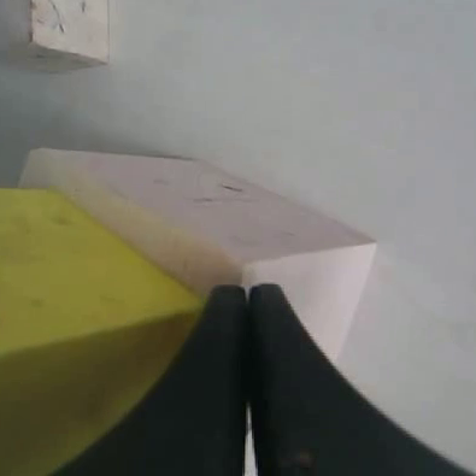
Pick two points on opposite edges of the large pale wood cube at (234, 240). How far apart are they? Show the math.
Real size ≈ 10.4 cm
Edge pixels: (58, 151), (357, 302)
Apparent size = √((357 - 58)² + (302 - 151)²) = 335 px
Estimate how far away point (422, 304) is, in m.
0.185
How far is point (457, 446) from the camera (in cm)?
17.7
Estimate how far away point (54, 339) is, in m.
0.098
